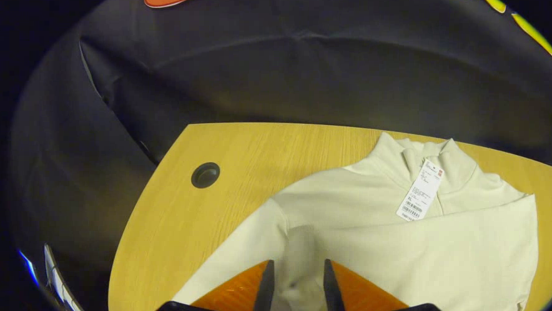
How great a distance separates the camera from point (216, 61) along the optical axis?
30.5 centimetres

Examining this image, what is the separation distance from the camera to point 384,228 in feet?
0.631

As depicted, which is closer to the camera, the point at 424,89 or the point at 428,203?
the point at 428,203

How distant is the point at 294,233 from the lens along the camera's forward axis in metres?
0.218

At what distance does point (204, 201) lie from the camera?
29.2 cm

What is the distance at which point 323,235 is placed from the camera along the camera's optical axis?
20.9cm

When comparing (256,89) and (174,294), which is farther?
(256,89)

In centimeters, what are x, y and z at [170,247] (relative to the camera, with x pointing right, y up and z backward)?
(-16.8, -15.0, -24.5)

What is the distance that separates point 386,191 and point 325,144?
13.6 cm

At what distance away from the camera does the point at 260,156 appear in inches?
13.23

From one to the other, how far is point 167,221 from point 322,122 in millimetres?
340

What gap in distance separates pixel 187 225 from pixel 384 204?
0.930 feet

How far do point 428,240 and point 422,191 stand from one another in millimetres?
78

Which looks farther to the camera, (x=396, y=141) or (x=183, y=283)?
(x=396, y=141)

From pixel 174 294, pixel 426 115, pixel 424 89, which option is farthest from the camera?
pixel 426 115

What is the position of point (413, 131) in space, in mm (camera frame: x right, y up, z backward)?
(259, 61, -316)

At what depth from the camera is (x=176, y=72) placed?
1.100 ft

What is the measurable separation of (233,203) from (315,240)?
0.436ft

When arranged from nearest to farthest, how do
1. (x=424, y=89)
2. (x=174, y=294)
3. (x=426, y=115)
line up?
1. (x=174, y=294)
2. (x=424, y=89)
3. (x=426, y=115)

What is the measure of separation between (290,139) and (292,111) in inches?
2.54

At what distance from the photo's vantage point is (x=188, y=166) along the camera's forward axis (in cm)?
36.1

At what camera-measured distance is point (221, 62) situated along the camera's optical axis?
30.8cm

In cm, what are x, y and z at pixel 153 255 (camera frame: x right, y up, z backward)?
(-20.4, -16.8, -23.8)
